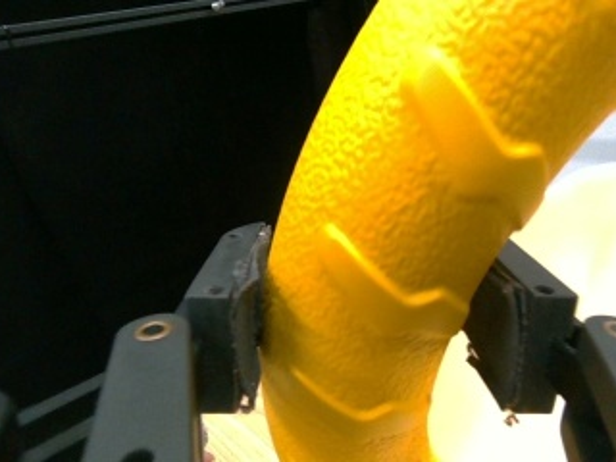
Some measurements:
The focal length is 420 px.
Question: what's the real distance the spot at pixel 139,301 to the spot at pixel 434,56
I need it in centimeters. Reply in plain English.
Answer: approx 127.8 cm

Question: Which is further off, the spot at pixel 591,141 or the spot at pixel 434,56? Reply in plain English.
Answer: The spot at pixel 591,141 is further away.

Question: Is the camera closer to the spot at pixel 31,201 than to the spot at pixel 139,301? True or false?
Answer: True.

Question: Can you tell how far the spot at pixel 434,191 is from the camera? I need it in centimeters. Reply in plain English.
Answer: 6.6 cm, roughly.

